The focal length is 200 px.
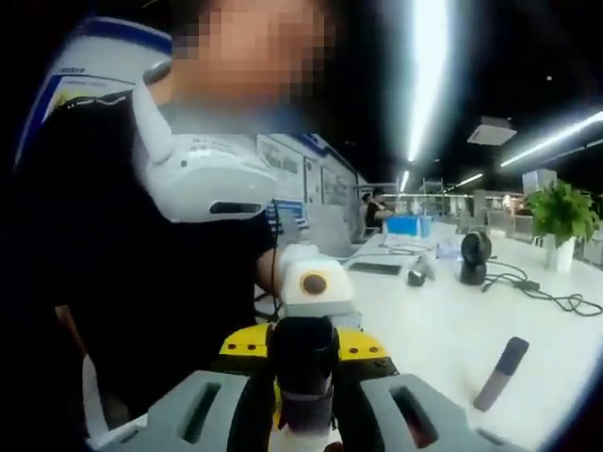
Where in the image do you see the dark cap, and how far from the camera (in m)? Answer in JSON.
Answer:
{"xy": [303, 363], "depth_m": 0.080}

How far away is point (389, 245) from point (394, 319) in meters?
0.76

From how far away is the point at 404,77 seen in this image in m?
1.79

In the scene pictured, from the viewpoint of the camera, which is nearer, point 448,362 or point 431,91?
point 448,362

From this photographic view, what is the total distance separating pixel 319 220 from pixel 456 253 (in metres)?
0.92

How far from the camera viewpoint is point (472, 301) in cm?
30.5

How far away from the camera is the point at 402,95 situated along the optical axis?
2.20 metres

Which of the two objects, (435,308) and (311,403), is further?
(435,308)

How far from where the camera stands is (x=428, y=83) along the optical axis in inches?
68.86

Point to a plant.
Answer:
[561,211]

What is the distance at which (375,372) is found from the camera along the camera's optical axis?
0.06 meters

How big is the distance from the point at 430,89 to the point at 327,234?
8.398 feet

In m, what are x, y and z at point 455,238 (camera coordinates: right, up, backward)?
(0.589, -0.024, -0.662)

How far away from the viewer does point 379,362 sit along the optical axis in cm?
6.7

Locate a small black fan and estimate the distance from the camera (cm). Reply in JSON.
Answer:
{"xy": [474, 256], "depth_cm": 38.3}

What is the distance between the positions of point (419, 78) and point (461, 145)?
241.2 cm

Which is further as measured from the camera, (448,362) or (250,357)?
(448,362)

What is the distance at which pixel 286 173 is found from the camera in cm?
273.2

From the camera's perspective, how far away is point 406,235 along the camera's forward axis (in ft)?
4.27

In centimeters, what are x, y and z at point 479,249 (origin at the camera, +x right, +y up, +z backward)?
(42.0, -4.1, -36.8)
